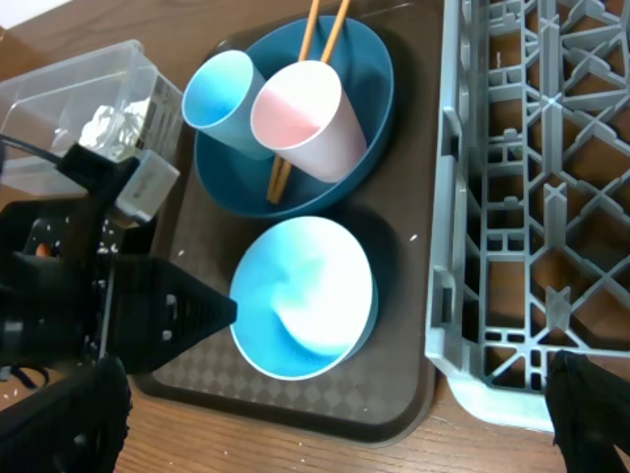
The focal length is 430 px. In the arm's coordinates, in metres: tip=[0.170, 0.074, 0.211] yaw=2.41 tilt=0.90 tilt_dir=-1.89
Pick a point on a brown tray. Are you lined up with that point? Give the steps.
Brown tray: pixel (360, 405)
Where the gripper would land if lowered straight down: (472, 398)
Gap right in the image ≈ -0.084 m
Gap up in the image ≈ -0.004 m
Image right, in the arm's axes = (cos(yaw), sin(yaw)) = (cos(2.41), sin(2.41)) = (-0.744, 0.668)
Image up, in the arm's axes = (-sin(yaw), cos(yaw)) = (-0.668, -0.744)
Move = gap right * image right + gap up * image up = -0.084 * (-0.744, 0.668) + (-0.004) * (-0.668, -0.744) = (0.065, -0.053) m
Goal = tip + move = (0.170, 0.074) + (0.065, -0.053) = (0.235, 0.021) m
Distance to move = sqrt(0.065^2 + (-0.053)^2) = 0.084 m
Lined up (within 0.02 m)? 0.084 >= 0.02, so no
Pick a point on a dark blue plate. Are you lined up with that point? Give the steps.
Dark blue plate: pixel (234, 176)
Where the gripper would land if lowered straight down: (472, 398)
Gap right in the image ≈ -0.201 m
Gap up in the image ≈ 0.201 m
Image right, in the arm's axes = (cos(yaw), sin(yaw)) = (cos(2.41), sin(2.41)) = (-0.744, 0.668)
Image up, in the arm's axes = (-sin(yaw), cos(yaw)) = (-0.668, -0.744)
Move = gap right * image right + gap up * image up = -0.201 * (-0.744, 0.668) + 0.201 * (-0.668, -0.744) = (0.015, -0.284) m
Goal = tip + move = (0.170, 0.074) + (0.015, -0.284) = (0.185, -0.210) m
Distance to move = sqrt(0.015^2 + (-0.284)^2) = 0.284 m
Lined up (within 0.02 m)? 0.284 >= 0.02, so no
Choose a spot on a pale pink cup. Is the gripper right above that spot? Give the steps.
Pale pink cup: pixel (303, 122)
Where the gripper would land if lowered straight down: (472, 398)
Gap right in the image ≈ -0.107 m
Gap up in the image ≈ 0.215 m
Image right, in the arm's axes = (cos(yaw), sin(yaw)) = (cos(2.41), sin(2.41)) = (-0.744, 0.668)
Image up, in the arm's axes = (-sin(yaw), cos(yaw)) = (-0.668, -0.744)
Move = gap right * image right + gap up * image up = -0.107 * (-0.744, 0.668) + 0.215 * (-0.668, -0.744) = (-0.064, -0.231) m
Goal = tip + move = (0.170, 0.074) + (-0.064, -0.231) = (0.106, -0.157) m
Distance to move = sqrt((-0.064)^2 + (-0.231)^2) = 0.240 m
Lined up (within 0.02 m)? 0.240 >= 0.02, so no
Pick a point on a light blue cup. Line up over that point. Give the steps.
Light blue cup: pixel (225, 84)
Where the gripper would land if lowered straight down: (472, 398)
Gap right in the image ≈ -0.180 m
Gap up in the image ≈ 0.266 m
Image right, in the arm's axes = (cos(yaw), sin(yaw)) = (cos(2.41), sin(2.41)) = (-0.744, 0.668)
Image up, in the arm's axes = (-sin(yaw), cos(yaw)) = (-0.668, -0.744)
Move = gap right * image right + gap up * image up = -0.180 * (-0.744, 0.668) + 0.266 * (-0.668, -0.744) = (-0.044, -0.318) m
Goal = tip + move = (0.170, 0.074) + (-0.044, -0.318) = (0.126, -0.244) m
Distance to move = sqrt((-0.044)^2 + (-0.318)^2) = 0.321 m
Lined up before the move (within 0.02 m)? 0.321 >= 0.02, so no
